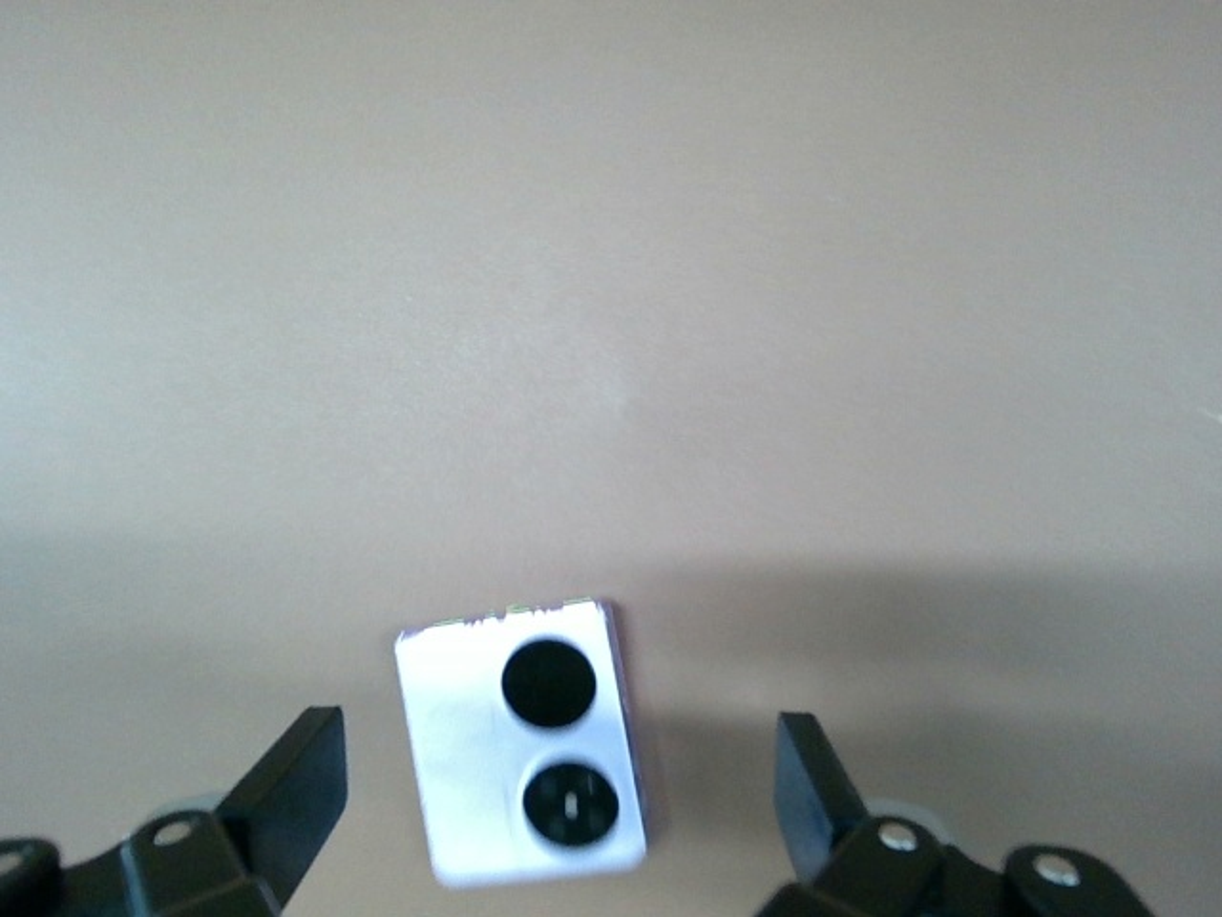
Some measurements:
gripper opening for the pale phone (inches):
2.9
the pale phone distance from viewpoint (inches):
9.3
